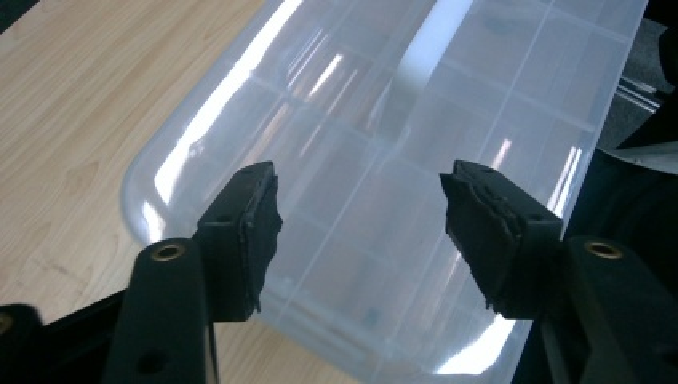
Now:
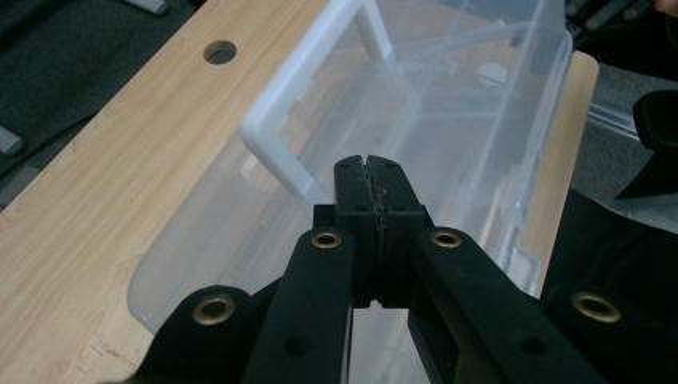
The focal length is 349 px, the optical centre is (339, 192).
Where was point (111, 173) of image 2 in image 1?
[62, 67]
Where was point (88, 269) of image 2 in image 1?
[32, 174]
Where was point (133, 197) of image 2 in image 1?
[89, 97]
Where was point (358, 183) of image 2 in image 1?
on the gripper
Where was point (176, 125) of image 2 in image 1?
[144, 19]
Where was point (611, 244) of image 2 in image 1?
[623, 188]
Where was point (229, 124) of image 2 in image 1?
[208, 23]
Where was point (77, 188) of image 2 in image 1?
[19, 80]
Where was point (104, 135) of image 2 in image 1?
[55, 22]
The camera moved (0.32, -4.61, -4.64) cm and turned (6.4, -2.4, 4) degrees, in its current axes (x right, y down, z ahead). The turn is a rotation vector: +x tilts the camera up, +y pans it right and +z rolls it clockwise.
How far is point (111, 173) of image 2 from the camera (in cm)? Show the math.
In image 1: (62, 67)
Lens distortion: small
Without the rotation = (62, 67) rotated by (-6.4, 2.4, -4) degrees = (86, 130)
Shift in y = 130 - 173 = -43 px
Pixels from centre = 130 - 192 = -62 px
Depth = (focal length * move down - pixels from centre * move ahead) / shift = (349 * (-4.61) - (-62) * (-4.64)) / (-43) = (-1608.89 - 287.68) / (-43) = -1896.57 / (-43) = 44.1 cm
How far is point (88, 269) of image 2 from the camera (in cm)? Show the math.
In image 1: (32, 174)
Lens distortion: small
Without the rotation = (32, 174) rotated by (-6.4, 2.4, -4) degrees = (57, 233)
Shift in y = 233 - 269 = -36 px
Pixels from centre = 233 - 192 = 41 px
Depth = (focal length * move down - pixels from centre * move ahead) / shift = (349 * (-4.61) - 41 * (-4.64)) / (-36) = (-1608.89 - (-190.24)) / (-36) = -1418.65 / (-36) = 39.4 cm
